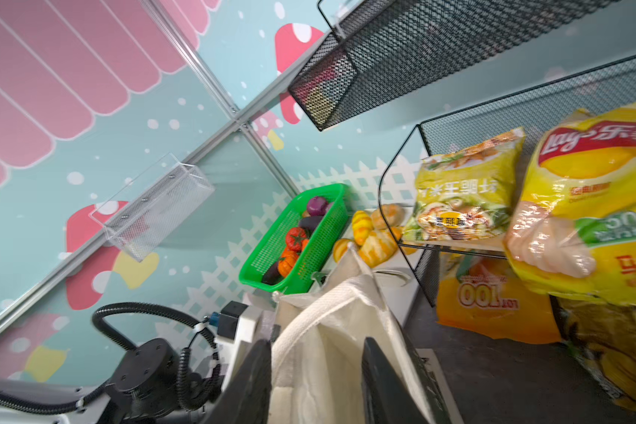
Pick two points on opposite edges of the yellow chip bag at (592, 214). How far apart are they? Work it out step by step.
Real size ≈ 14.6 cm
Endpoints: (592, 117), (592, 300)
Size in the image = 300 - 117 = 183 px
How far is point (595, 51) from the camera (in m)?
0.297
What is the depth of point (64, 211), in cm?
62.5
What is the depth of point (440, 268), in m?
0.401
